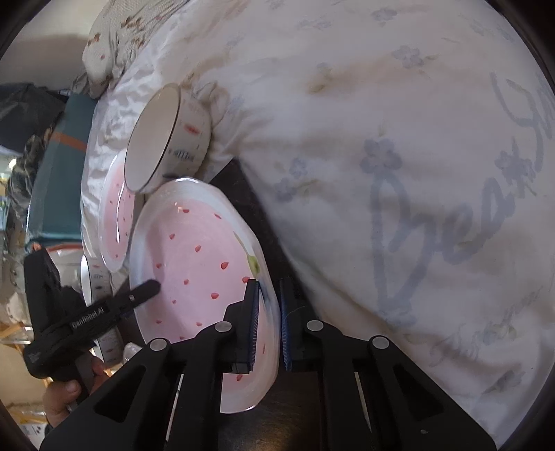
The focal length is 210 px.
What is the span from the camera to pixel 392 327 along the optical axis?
0.088 meters

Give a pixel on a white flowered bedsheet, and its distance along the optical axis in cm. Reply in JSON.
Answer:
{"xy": [399, 156], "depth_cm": 8.8}

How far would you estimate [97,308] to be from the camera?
0.115 meters

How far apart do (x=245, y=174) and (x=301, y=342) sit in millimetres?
122

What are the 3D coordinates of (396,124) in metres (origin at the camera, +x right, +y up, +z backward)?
(0.067, 0.056, -0.087)

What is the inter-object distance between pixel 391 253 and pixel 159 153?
17.4cm

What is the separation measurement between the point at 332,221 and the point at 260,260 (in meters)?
0.044

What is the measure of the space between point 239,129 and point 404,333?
0.177 m

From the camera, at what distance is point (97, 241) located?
37.6cm

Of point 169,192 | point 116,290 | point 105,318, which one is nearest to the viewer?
point 105,318

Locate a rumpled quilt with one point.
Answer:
[115, 45]

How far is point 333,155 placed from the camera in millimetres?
110

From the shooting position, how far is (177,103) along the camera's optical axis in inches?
5.46

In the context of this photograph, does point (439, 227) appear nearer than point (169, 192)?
Yes

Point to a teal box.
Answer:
(52, 180)

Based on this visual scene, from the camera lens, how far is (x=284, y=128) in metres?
0.129

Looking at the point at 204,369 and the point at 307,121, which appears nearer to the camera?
the point at 204,369

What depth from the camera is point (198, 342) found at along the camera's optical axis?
69 mm

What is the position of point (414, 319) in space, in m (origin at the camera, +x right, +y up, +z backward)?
(0.071, -0.043, -0.081)

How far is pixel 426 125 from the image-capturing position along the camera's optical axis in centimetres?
7.7
